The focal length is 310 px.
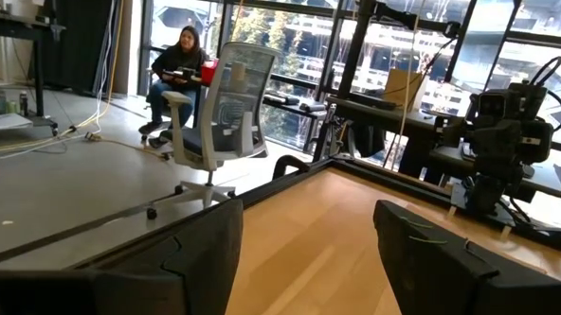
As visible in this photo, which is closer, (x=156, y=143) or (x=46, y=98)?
(x=156, y=143)

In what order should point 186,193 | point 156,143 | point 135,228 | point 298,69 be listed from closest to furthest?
point 135,228, point 186,193, point 156,143, point 298,69

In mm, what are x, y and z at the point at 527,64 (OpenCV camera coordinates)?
(2100, -790, 2591)

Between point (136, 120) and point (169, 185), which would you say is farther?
point (136, 120)

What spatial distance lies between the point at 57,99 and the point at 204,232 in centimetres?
480.4

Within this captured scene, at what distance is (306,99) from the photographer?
2.379 metres

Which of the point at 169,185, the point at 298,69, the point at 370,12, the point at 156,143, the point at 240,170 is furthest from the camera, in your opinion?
the point at 298,69

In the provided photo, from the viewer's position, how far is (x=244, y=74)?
1676mm

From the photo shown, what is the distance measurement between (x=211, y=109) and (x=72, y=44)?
143.04 inches

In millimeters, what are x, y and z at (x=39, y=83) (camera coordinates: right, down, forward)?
(-2279, -699, 2874)

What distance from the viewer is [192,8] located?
4152 millimetres

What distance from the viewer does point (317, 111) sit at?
218.5 centimetres

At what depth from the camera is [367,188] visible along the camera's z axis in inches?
29.02

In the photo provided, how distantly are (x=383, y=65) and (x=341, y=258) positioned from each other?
2.953 meters

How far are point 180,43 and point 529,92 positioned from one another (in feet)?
10.689

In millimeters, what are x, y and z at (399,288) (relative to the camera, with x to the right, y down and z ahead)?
(34, 37, 87)

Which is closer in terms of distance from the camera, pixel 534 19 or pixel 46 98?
pixel 534 19

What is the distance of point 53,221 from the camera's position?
170.0cm

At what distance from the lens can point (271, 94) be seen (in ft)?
7.643

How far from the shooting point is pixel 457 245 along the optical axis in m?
0.070

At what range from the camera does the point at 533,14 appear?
253.4cm

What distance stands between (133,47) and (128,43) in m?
0.099

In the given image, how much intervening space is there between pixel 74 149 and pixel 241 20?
2460 millimetres
